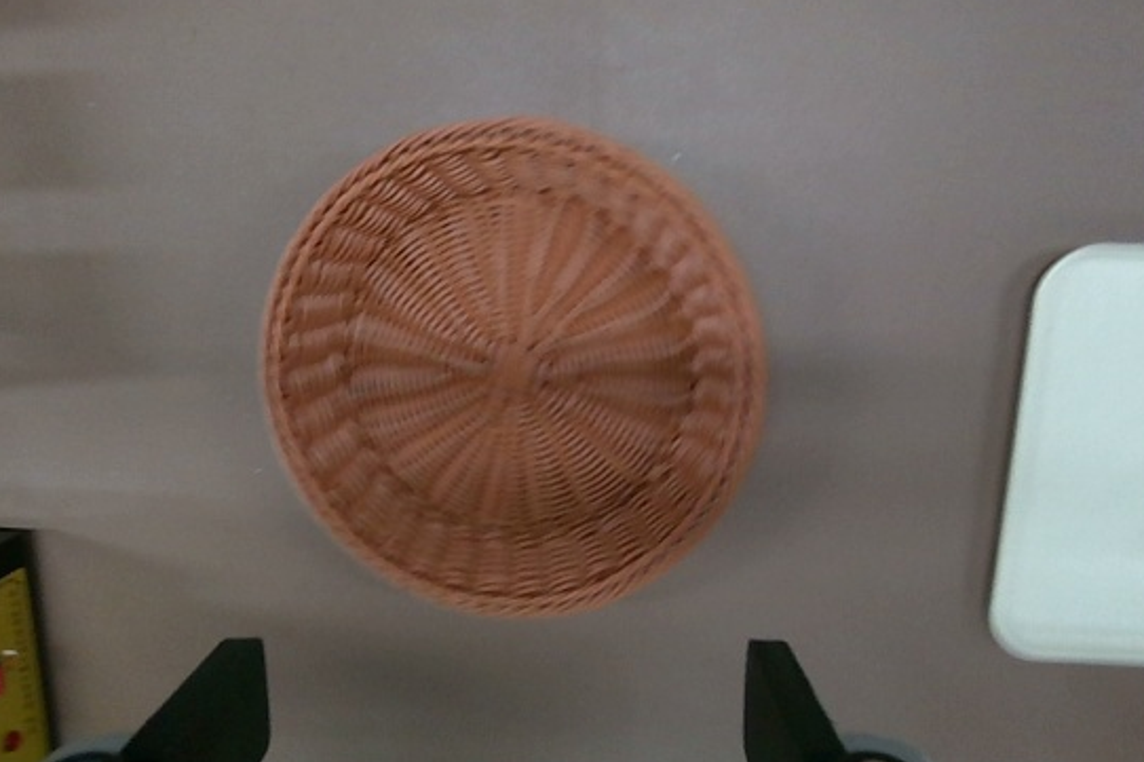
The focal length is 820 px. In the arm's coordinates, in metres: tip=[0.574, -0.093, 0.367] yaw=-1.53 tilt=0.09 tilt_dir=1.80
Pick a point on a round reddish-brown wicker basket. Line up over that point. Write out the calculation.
Round reddish-brown wicker basket: pixel (513, 349)
Where the gripper would land: (600, 372)
Offset right in the picture: about -0.053 m
Offset up in the picture: about 0.014 m
Picture right, in the arm's axes = (cos(yaw), sin(yaw)) = (cos(-1.53), sin(-1.53)) = (0.041, -0.999)
Picture up, in the arm's axes = (-sin(yaw), cos(yaw)) = (0.999, 0.041)
Move = offset right * picture right + offset up * picture up = -0.053 * (0.041, -0.999) + 0.014 * (0.999, 0.041) = (0.012, 0.054) m
Goal = tip + move = (0.574, -0.093) + (0.012, 0.054) = (0.586, -0.039) m
Length of the move = sqrt(0.012^2 + 0.054^2) = 0.055 m
Lined up before moving (within 0.02 m)? 0.055 >= 0.02, so no
